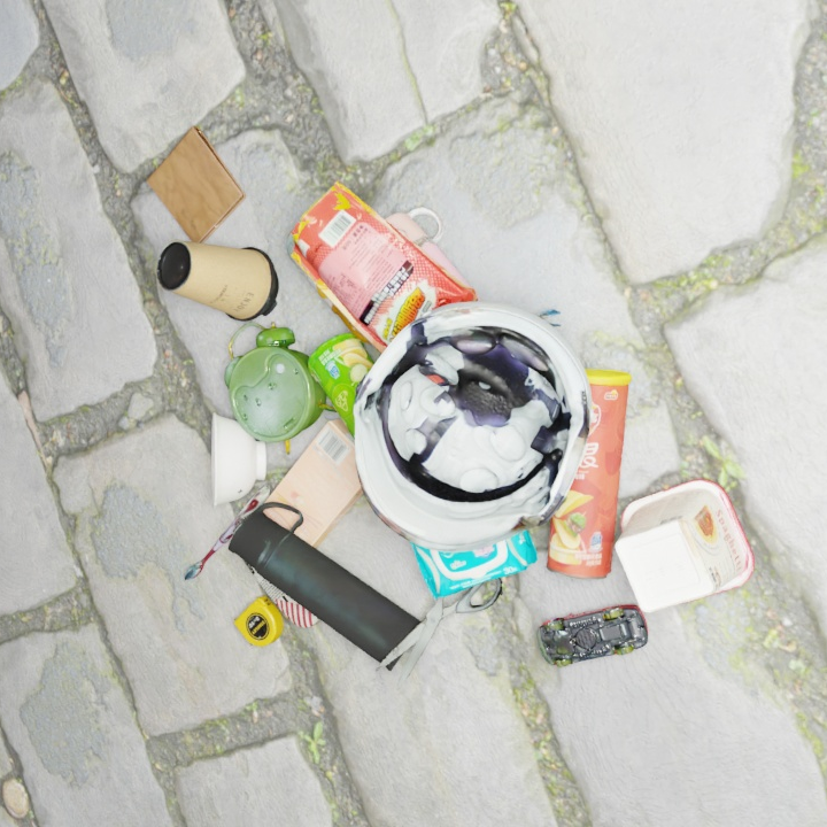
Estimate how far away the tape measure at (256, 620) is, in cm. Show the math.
Edges: (243, 638), (278, 607)
Physical size across the line of sight ≈ 5.9 cm
Size in pixels = √((278 - 243)² + (638 - 607)²) = 47 px
Focal length ≈ 1050 px
Depth = focal length · physical size / size in pixels = 1050 · 5.9 / 47 = 131.8 cm
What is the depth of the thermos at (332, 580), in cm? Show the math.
Edges: (246, 517), (397, 646)
Physical size across the line of sight ≈ 23.5 cm
Size in pixels = √((397 - 246)² + (646 - 517)²) = 199 px
Depth = focal length · physical size / size in pixels = 1050 · 23.5 / 199 = 124.0 cm
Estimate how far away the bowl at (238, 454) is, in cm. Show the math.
Edges: (218, 414), (218, 505)
Physical size across the line of sight ≈ 11.3 cm
Size in pixels = 505 - 414 = 91 px
Depth = focal length · physical size / size in pixels = 1050 · 11.3 / 91 = 130.4 cm
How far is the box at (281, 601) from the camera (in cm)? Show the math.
Edges: (281, 502), (295, 625)
Physical size across the line of sight ≈ 15.5 cm
Size in pixels = √((295 - 281)² + (625 - 502)²) = 124 px
Depth = focal length · physical size / size in pixels = 1050 · 15.5 / 124 = 131.2 cm
